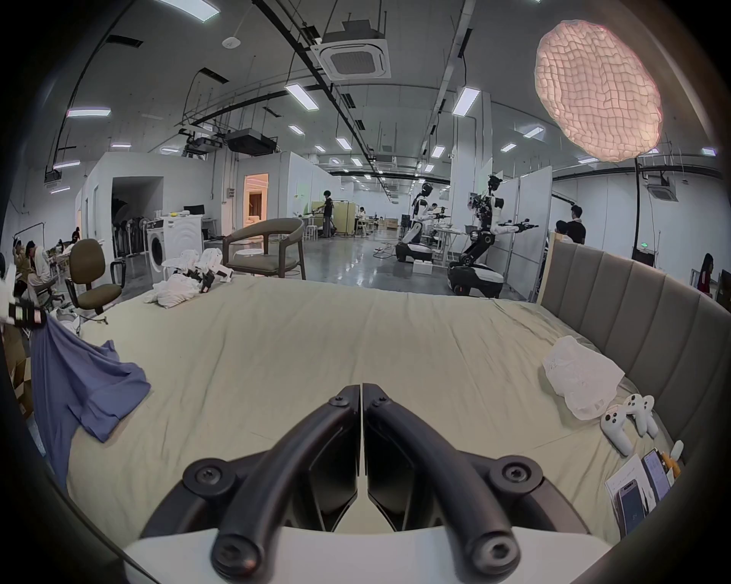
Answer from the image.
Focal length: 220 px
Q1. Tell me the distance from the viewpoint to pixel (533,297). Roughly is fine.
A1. 218 centimeters

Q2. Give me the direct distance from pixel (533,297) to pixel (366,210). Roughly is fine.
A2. 603 centimeters

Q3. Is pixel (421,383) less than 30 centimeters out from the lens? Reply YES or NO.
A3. NO

